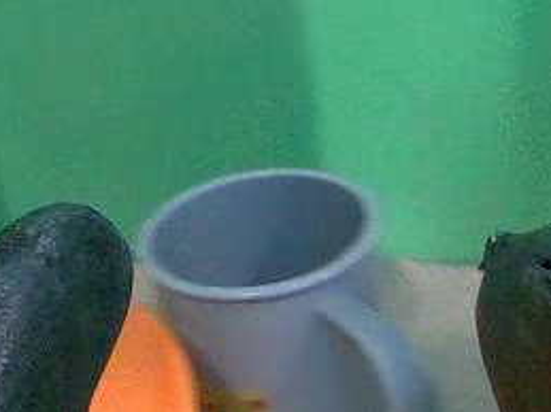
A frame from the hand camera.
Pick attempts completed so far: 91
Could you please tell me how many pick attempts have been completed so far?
91 pick attempts
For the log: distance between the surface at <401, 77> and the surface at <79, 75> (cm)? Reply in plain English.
~14.4 cm
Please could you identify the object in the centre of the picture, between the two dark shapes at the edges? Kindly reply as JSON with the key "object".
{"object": "mug"}
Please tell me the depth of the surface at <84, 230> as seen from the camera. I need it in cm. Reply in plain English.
About 9.3 cm.
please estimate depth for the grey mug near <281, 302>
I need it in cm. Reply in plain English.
Roughly 25.7 cm from the viewpoint.
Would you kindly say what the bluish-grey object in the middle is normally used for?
Holding drinks
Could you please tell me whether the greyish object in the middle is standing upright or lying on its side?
It is standing upright.
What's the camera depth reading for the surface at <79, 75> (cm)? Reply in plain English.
It's roughly 39.1 cm from the lens.
